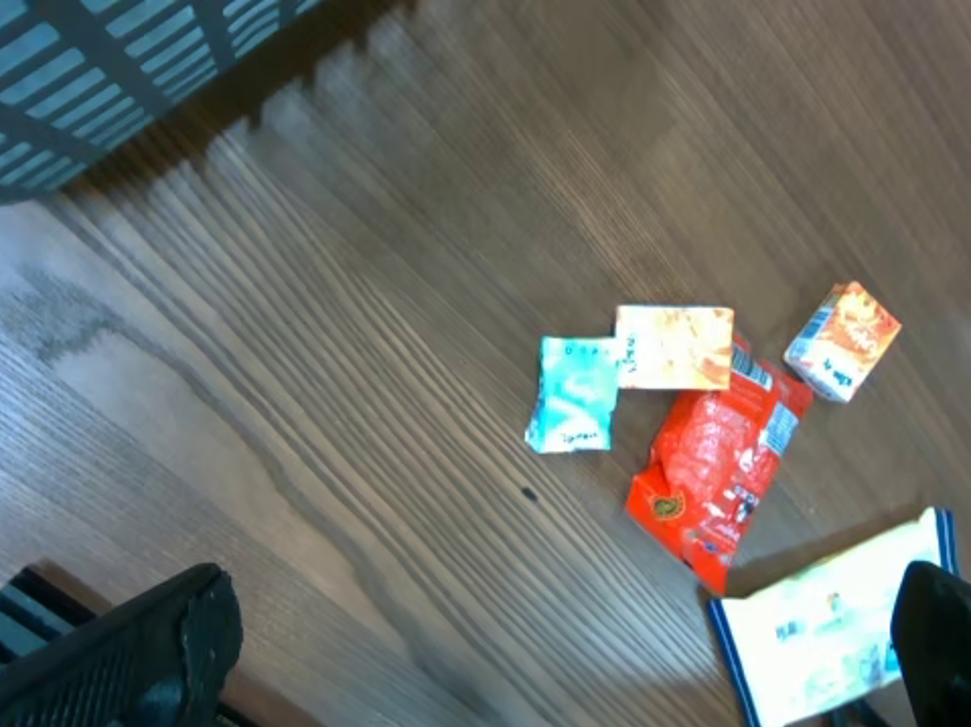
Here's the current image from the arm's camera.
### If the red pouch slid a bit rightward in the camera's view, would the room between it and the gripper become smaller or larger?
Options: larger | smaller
larger

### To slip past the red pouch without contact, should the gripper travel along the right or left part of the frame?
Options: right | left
left

